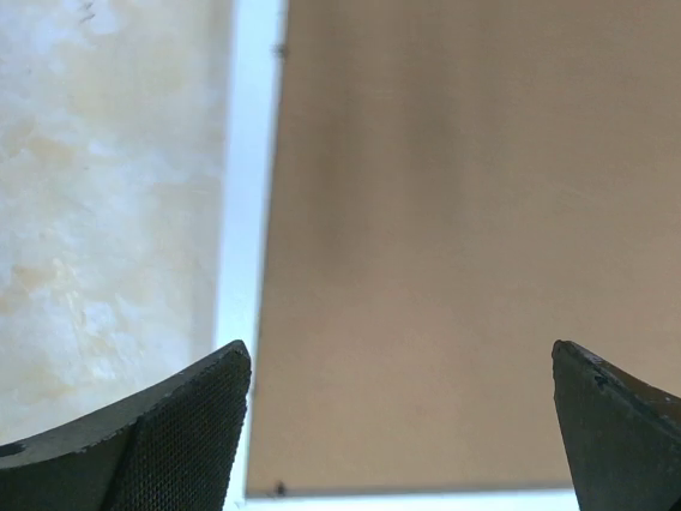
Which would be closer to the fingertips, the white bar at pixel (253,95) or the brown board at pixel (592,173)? white bar
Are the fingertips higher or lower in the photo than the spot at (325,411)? higher
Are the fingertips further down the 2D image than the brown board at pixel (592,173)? yes
